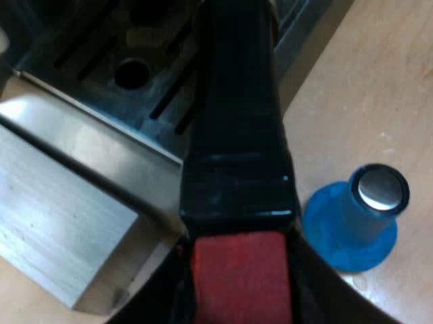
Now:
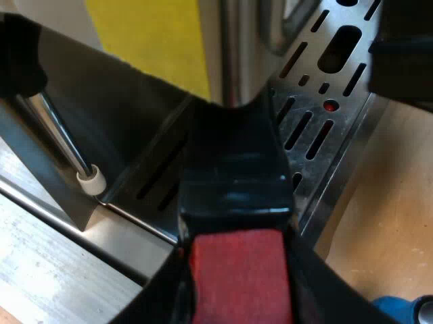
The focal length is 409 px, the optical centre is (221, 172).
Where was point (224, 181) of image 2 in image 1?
moved
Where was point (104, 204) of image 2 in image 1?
[18, 73]
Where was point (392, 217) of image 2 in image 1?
[361, 100]
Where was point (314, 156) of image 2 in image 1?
hidden
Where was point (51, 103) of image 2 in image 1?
out of view
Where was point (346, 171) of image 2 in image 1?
[301, 37]
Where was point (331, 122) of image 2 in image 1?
out of view
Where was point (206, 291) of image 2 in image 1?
moved
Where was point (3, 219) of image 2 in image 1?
out of view
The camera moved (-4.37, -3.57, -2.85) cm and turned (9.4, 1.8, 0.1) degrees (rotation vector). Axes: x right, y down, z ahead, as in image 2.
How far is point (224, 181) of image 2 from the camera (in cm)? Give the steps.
In image 1: it moved, so can't triangulate
Depth ≈ 9.0 cm
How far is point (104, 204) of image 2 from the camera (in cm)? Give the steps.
In image 1: (18, 73)
Lens distortion: small
Without the rotation = (18, 73) rotated by (-9.4, -1.8, -0.1) degrees = (7, 141)
Disparity in x = 7 − 104 = -97 px
Pixels from centre = 7 − 221 = -214 px
Depth = (focal length × move right − pixels from centre × move ahead) / disparity = (409 × (-4.37) − (-214) × (-2.85)) / (-97) = (-1787.33 − 609.9) / (-97) = -2397.23 / (-97) = 24.7 cm
